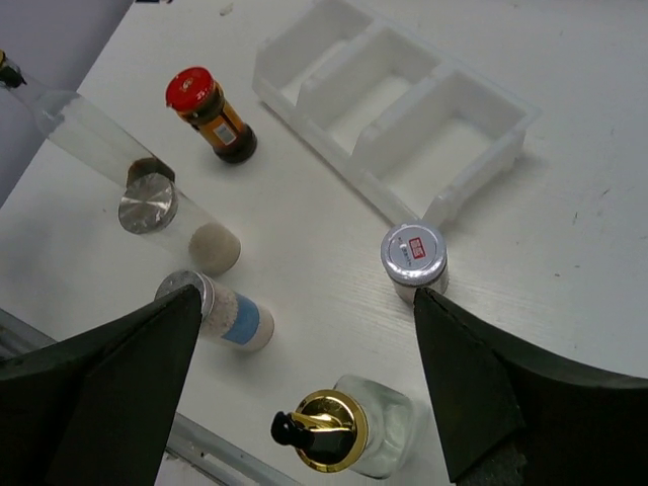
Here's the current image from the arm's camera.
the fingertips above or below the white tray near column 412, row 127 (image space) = below
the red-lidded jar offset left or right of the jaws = 15.5 cm to the left
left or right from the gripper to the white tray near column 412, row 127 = right
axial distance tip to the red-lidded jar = 37.0 cm
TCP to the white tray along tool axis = 33.4 cm
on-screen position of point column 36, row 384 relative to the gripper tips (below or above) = below
